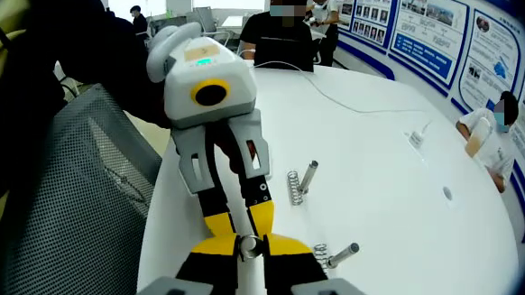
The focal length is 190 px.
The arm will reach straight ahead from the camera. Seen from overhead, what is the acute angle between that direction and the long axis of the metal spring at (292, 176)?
8 degrees
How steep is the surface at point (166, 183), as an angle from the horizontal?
0 degrees
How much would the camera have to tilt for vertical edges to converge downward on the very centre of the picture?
48 degrees
